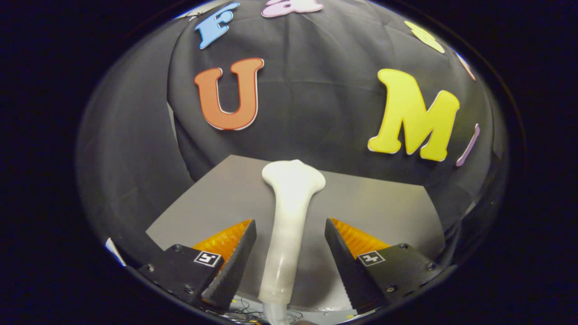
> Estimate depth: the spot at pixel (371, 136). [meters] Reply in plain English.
The scene depth at the spot at pixel (371, 136) is 0.385 m.
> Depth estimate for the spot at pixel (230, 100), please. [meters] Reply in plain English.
The camera sees the spot at pixel (230, 100) at a depth of 0.403 m.
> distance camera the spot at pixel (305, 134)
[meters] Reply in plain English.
The range from the camera to the spot at pixel (305, 134) is 0.419 m.
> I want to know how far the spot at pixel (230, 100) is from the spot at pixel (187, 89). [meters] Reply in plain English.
Taking depth into account, the spot at pixel (230, 100) and the spot at pixel (187, 89) are 0.215 m apart.
